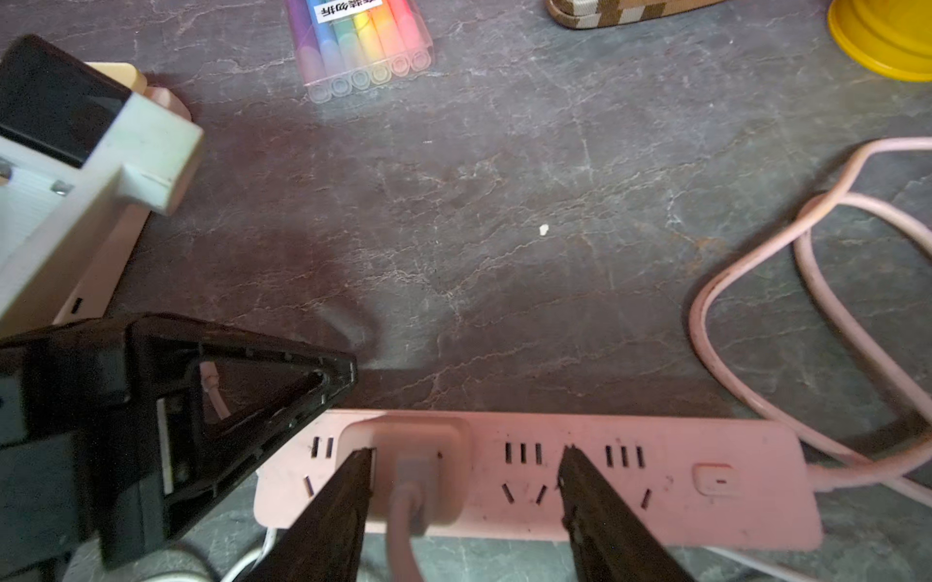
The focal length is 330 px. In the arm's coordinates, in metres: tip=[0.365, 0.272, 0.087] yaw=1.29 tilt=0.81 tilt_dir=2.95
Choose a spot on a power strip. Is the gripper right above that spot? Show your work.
Power strip: pixel (710, 479)
Spot straight below the gripper: (471, 452)
Offset right in the picture ≈ 0.098 m
Offset up in the picture ≈ -0.009 m
Picture right, in the arm's axes = (cos(yaw), sin(yaw)) = (cos(1.29), sin(1.29)) = (0.277, 0.961)
Picture up, in the arm's axes = (-sin(yaw), cos(yaw)) = (-0.961, 0.277)
Move = offset right * picture right + offset up * picture up = 0.098 * (0.277, 0.961) + (-0.009) * (-0.961, 0.277) = (0.036, 0.092) m
Target = tip + move = (0.365, 0.272) + (0.036, 0.092) = (0.401, 0.364) m
Distance to move = sqrt(0.036^2 + 0.092^2) = 0.099 m
Lined up (within 0.02 m)? 0.099 >= 0.02, so no
